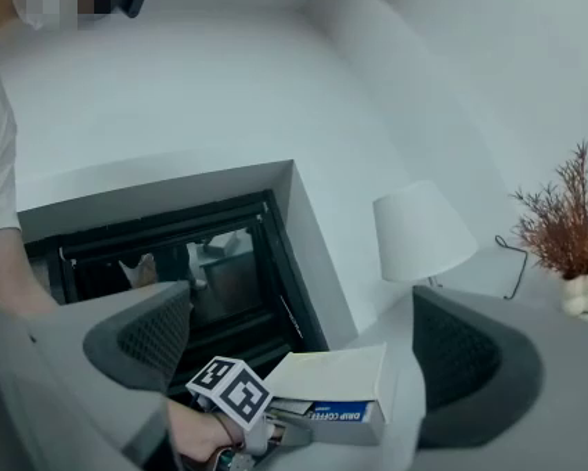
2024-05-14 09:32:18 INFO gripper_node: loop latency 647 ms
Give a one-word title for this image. Indoors
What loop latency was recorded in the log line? 647 ms
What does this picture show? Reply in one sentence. It is a tilted view of a pale room with a white lamp, a dark-framed window, a reddish-brown plant, an open box and a person's hand near a marker cube, with two dark gripper jaws in front.
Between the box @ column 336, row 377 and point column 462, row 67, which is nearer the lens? The box @ column 336, row 377
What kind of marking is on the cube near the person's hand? It has black-and-white square marker patterns on its faces.
